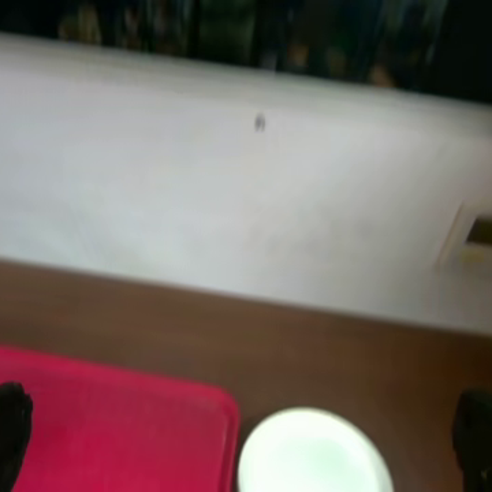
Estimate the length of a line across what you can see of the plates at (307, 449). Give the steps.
True span ~ 17.9 cm
Edge pixels: (242, 449), (376, 449)
Span in the image = 376 - 242 = 134 px
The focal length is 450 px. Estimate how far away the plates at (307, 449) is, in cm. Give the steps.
Distance from the camera = focal length * true span / span in the image = 450 * 17.9 / 134 = 60.1 cm
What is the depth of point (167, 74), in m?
0.652
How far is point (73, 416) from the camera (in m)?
0.589
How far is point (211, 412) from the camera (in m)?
0.624
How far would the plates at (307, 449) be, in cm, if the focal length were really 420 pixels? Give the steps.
Distance from the camera = focal length * true span / span in the image = 420 * 17.9 / 134 = 56.1 cm
